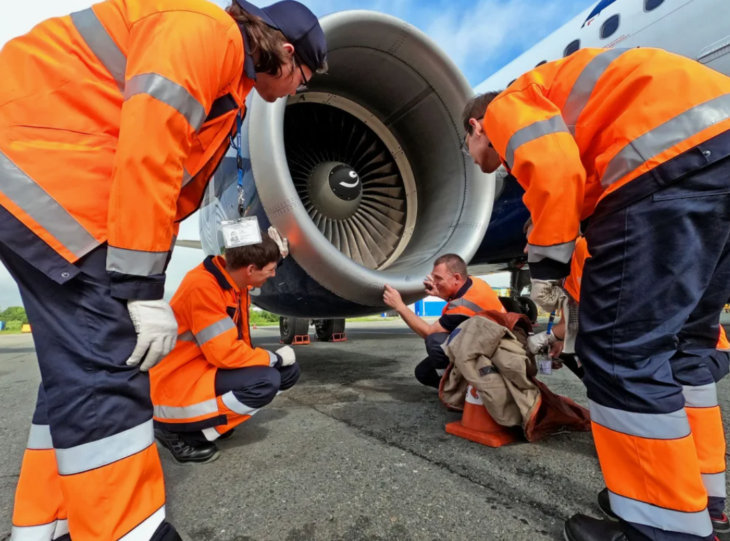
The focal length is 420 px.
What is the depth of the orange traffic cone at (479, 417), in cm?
175.9
